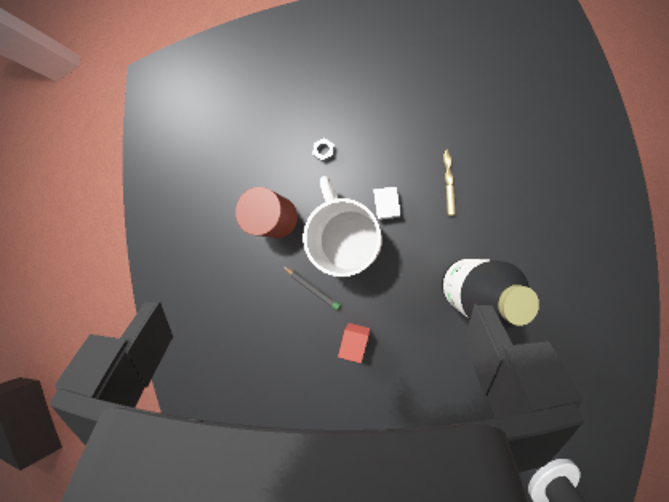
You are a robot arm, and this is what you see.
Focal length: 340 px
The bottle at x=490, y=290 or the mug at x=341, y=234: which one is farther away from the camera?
The mug
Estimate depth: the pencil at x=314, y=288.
About 43.4 centimetres
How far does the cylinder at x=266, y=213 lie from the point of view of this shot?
About 37.7 centimetres
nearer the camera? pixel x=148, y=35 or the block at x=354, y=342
The block at x=354, y=342
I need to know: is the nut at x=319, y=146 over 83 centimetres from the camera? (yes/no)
No
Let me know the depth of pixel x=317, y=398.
About 44.3 centimetres
